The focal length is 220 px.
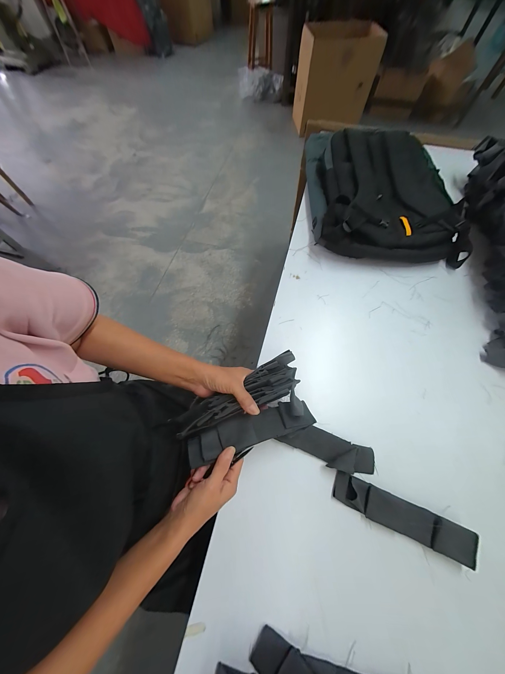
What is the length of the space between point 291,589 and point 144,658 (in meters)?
1.021

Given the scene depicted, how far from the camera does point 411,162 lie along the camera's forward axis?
63.2 centimetres

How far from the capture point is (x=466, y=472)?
37.6 centimetres

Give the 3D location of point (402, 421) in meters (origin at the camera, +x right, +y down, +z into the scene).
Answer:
(0.292, 0.166, 0.421)

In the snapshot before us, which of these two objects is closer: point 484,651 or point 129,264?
point 484,651

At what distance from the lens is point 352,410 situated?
0.445 m

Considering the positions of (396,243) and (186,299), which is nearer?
(396,243)

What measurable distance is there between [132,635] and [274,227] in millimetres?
2280

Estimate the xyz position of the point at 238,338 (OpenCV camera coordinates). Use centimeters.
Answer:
(-8.4, 0.8, 132.1)

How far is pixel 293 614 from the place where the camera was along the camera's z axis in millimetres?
299

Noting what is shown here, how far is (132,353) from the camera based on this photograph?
0.318 m

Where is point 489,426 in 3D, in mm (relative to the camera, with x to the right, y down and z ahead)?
(446, 168, 406)

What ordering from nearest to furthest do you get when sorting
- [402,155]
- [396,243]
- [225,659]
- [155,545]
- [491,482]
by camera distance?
[155,545] < [225,659] < [491,482] < [396,243] < [402,155]

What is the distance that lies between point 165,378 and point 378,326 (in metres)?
0.461

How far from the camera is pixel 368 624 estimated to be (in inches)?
11.70

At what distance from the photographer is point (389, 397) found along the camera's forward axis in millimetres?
443

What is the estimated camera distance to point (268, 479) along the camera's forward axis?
1.214ft

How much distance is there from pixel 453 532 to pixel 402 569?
0.304ft

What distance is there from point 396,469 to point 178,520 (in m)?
0.370

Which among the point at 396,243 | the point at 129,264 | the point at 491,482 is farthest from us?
the point at 129,264

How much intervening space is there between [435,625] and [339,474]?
8.13 inches

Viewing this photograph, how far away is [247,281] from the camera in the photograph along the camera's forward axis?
5.052 feet

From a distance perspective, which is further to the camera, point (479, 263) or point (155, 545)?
point (479, 263)
